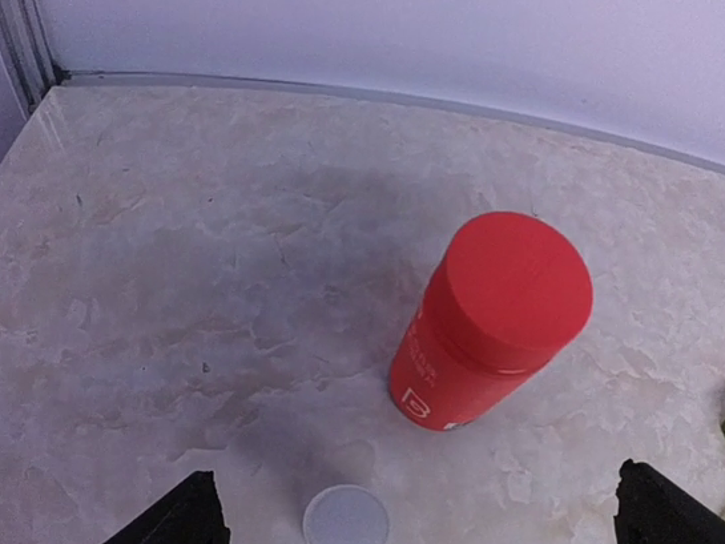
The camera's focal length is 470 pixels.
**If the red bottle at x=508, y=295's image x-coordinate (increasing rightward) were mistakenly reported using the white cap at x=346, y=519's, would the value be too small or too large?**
Too small.

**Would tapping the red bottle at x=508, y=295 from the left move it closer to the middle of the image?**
No.

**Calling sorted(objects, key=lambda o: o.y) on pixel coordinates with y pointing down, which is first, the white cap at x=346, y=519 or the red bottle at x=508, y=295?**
The red bottle.

